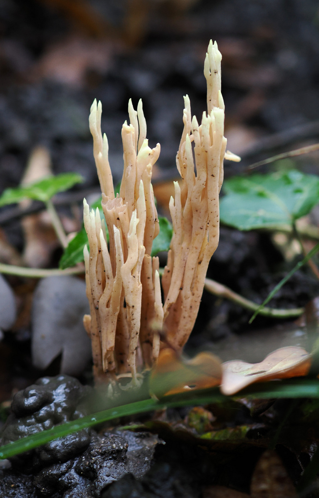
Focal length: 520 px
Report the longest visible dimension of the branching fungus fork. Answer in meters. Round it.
close to 0.08 metres
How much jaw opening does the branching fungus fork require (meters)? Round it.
I'd put it at 0.03 metres.
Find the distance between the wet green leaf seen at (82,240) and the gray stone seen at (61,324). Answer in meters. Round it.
~0.02 metres
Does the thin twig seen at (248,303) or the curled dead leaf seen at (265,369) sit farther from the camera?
Looks like the thin twig.
